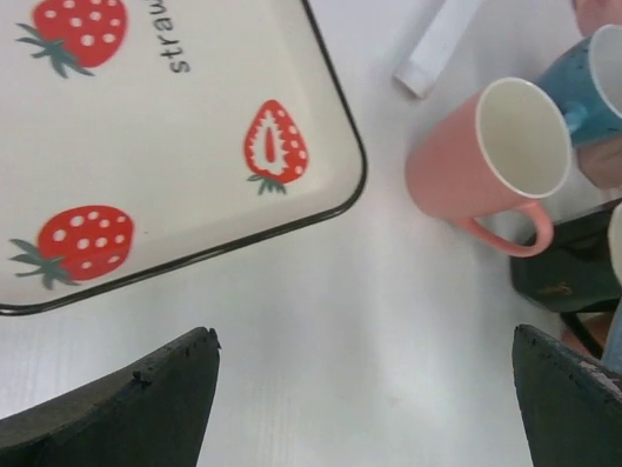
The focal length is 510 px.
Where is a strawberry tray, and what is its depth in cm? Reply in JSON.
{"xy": [111, 133], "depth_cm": 30.5}
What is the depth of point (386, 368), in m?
0.37
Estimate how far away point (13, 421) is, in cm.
8.3
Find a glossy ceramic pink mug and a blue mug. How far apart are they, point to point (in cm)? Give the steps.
Glossy ceramic pink mug: pixel (470, 168), depth ≈ 32.3 cm
Blue mug: pixel (602, 82), depth ≈ 39.9 cm
Difference in the image plane ≈ 14.7 cm
Depth difference = 39.9 − 32.3 = 7.6 cm
Distance = √(difference in the image plane² + depth difference²) = √(14.7² + 7.6²) = 16.5 cm
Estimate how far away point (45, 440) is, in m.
0.07
